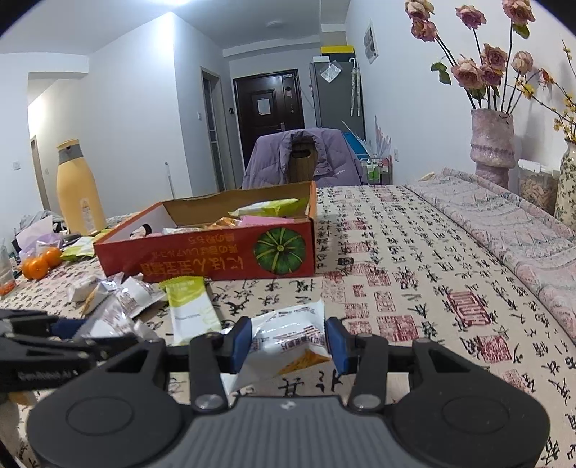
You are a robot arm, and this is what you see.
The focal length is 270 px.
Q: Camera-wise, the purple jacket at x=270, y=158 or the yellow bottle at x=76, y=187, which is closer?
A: yellow bottle
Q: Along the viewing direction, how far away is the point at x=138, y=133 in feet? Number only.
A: 8.2
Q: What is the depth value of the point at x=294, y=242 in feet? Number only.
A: 1.0
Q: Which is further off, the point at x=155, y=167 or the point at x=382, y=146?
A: point at x=155, y=167
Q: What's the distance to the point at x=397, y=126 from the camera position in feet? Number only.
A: 5.3
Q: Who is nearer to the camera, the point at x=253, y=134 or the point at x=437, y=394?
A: point at x=437, y=394
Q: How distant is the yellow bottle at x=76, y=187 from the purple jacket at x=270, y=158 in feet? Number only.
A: 3.0
